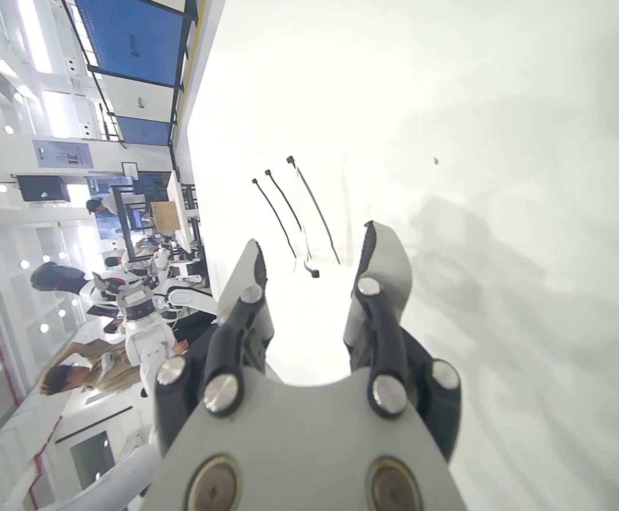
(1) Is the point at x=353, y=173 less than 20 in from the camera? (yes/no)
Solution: Yes
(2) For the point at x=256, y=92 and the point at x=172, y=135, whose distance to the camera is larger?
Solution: The point at x=172, y=135 sits farther back.
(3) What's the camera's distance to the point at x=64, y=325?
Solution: I'd estimate 155.6 in.
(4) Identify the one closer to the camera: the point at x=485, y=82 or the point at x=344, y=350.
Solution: Pretty sure it's the point at x=485, y=82.
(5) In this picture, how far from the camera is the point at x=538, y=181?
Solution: 3.6 in from the camera.
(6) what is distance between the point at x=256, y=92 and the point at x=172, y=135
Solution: My estimate is 210.1 in.
